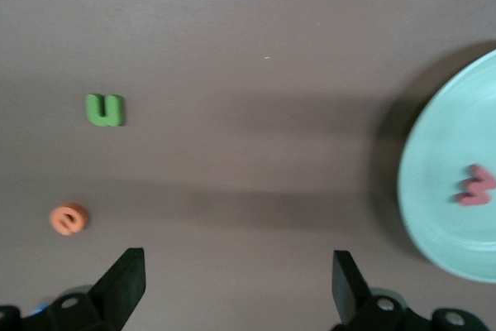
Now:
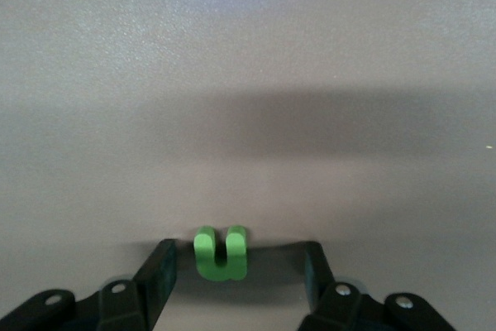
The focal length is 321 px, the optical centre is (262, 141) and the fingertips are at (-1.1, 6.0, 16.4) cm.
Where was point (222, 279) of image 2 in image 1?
[104, 125]
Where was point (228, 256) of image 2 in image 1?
[108, 111]
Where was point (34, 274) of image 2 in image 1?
out of view
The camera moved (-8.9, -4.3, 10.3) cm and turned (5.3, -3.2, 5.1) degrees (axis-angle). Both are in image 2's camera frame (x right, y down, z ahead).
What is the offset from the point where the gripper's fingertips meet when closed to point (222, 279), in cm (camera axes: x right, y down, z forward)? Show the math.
In image 1: (104, 125)
Lens distortion: small
Without the rotation = (104, 125) rotated by (-5.3, 3.2, -5.1) degrees = (126, 168)
Disparity in y = 168 − 279 = -111 px
Pixels from centre = 168 − 141 = 27 px
Depth = (focal length × move down − pixels from centre × move ahead) ÷ disparity = (321 × (-4.3) − 27 × 10.3) ÷ (-111) = (-1380.3 − 278.1) ÷ (-111) = -1658.4 ÷ (-111) = 14.9 cm
Right of the camera = (x − centre x) × depth ÷ focal length = (222 − 262) × 14.9 ÷ 321 = -1.9 cm
Down from the camera = (y − centre y) × depth ÷ focal length = (279 − 141) × 14.9 ÷ 321 = 6.4 cm
Offset = (right, down, depth) − fingertips = (-1.9, 6.4, 14.9) − (-1.1, 6.0, 16.4) = (-0.8, 0.4, -1.5) cm
Between the fingers? yes
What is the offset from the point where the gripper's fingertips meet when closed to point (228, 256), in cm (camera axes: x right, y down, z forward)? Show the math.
In image 1: (108, 111)
Lens distortion: small
Without the rotation = (108, 111) rotated by (-5.3, 3.2, -5.1) degrees = (129, 154)
Disparity in y = 154 − 256 = -102 px
Pixels from centre = 154 − 141 = 13 px
Depth = (focal length × move down − pixels from centre × move ahead) ÷ disparity = (321 × (-4.3) − 13 × 10.3) ÷ (-102) = (-1380.3 − 133.9) ÷ (-102) = -1514.2 ÷ (-102) = 14.8 cm
Right of the camera = (x − centre x) × depth ÷ focal length = (228 − 262) × 14.8 ÷ 321 = -1.6 cm
Down from the camera = (y − centre y) × depth ÷ focal length = (256 − 141) × 14.8 ÷ 321 = 5.3 cm
Offset = (right, down, depth) − fingertips = (-1.6, 5.3, 14.8) − (-1.1, 6.0, 16.4) = (-0.5, -0.7, -1.6) cm
Between the fingers? yes
